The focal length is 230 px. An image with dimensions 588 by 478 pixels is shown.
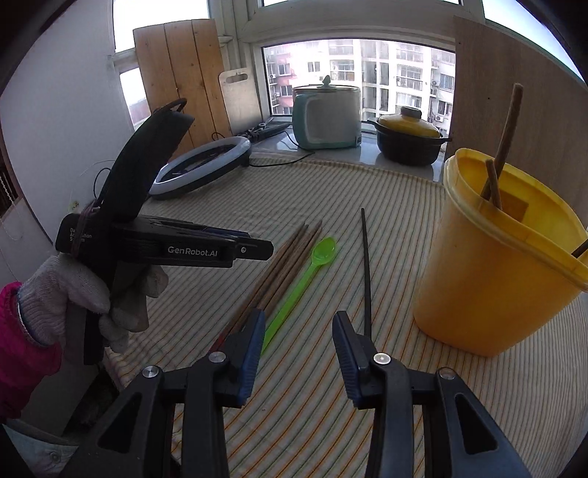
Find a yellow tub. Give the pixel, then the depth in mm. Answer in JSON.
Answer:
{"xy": [489, 279], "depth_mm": 97}

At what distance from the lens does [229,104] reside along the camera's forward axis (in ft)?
1.890

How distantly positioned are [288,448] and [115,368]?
202 millimetres

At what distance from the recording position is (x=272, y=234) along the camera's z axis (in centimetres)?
29.3

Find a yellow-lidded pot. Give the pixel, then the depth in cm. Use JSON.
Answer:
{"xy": [408, 140], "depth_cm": 37.6}

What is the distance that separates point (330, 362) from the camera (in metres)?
0.175

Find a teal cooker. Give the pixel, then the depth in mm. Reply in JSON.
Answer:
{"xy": [327, 118], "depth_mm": 433}

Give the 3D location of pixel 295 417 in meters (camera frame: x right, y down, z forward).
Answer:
(0.000, 0.127, 0.145)

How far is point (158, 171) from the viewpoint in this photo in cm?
11.7

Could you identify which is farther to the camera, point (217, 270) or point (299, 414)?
point (217, 270)

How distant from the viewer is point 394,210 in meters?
0.307

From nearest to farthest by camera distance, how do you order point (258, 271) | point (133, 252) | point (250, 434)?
point (133, 252)
point (250, 434)
point (258, 271)

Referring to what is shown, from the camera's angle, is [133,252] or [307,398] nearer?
[133,252]

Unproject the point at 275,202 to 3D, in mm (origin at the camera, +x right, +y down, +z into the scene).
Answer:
(-30, -83, 343)

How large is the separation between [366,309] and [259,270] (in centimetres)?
12.5

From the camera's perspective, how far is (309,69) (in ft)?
1.789

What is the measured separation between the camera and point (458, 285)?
12.2 centimetres

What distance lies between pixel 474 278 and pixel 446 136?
18.16 inches

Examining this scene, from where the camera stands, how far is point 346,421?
139 mm

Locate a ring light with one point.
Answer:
(199, 169)

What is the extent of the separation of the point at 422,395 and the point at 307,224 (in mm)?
260
